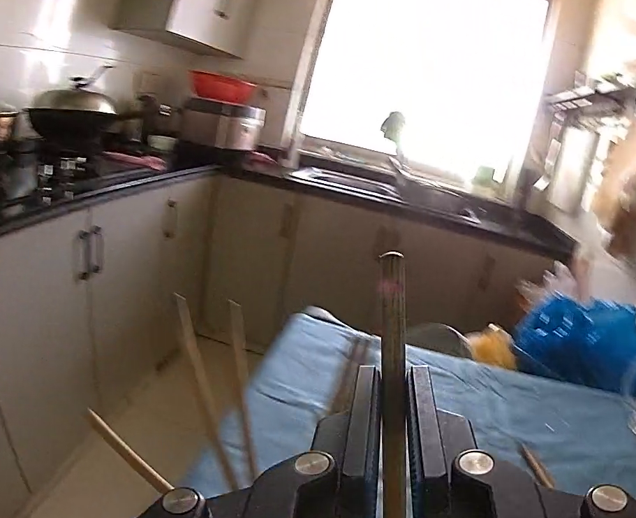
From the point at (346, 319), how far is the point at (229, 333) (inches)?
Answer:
Somewhere around 21.4 in.
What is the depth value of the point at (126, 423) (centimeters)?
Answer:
Approximately 126.7 cm.
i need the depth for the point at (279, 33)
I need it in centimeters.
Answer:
Looks like 198.8 cm.
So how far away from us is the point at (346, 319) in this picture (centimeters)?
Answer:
171.3 cm or so.
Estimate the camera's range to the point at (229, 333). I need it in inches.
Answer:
I'd estimate 73.6 in.
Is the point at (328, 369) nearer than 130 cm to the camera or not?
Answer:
yep
